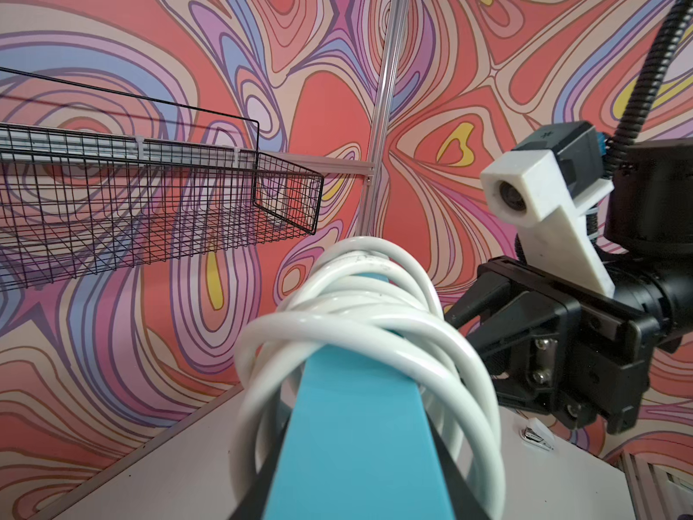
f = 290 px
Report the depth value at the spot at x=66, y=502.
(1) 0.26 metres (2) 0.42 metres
2
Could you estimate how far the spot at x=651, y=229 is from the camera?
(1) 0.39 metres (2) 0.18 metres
2
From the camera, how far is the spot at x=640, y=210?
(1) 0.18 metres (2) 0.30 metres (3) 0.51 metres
1
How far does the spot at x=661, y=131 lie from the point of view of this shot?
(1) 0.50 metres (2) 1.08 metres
1
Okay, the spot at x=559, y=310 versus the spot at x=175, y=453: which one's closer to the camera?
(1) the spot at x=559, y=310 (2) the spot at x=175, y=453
1
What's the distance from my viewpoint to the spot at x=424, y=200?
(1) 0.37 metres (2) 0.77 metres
2
